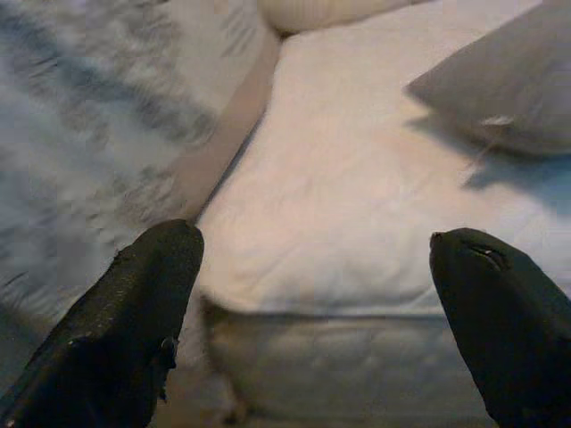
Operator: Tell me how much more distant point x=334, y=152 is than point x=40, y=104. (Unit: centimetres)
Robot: Point x=334, y=152 is farther by 24.3 cm.
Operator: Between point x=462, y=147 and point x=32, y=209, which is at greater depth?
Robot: My answer is point x=462, y=147.
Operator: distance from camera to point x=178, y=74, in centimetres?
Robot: It's roughly 53.6 cm from the lens.
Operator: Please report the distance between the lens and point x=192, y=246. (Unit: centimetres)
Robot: It's about 9.5 cm away.
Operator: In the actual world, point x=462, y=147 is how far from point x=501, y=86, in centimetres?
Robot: It comes to 11.6 cm.
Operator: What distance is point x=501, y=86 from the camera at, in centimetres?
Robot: Somewhere near 41.8 cm.
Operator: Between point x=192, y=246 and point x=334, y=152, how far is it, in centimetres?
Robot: It's about 51.4 cm.
